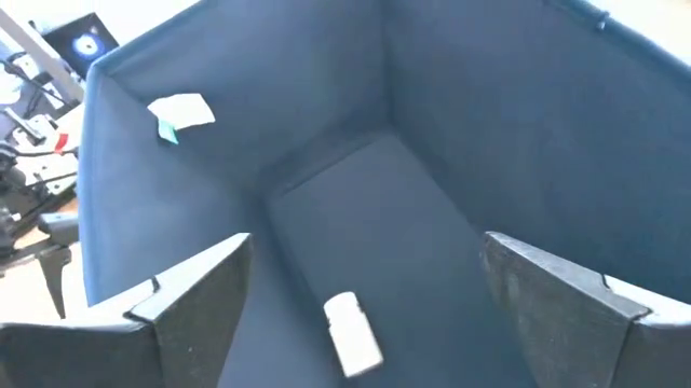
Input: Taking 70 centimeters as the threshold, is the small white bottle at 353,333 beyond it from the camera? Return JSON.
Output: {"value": false}
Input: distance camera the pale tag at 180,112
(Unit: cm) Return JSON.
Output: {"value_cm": 30}
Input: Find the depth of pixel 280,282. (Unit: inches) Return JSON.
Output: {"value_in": 14}
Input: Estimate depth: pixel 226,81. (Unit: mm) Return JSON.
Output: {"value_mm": 309}
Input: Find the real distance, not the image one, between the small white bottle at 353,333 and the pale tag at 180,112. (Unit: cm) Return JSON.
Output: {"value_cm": 26}
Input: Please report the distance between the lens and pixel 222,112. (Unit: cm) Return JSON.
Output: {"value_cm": 33}
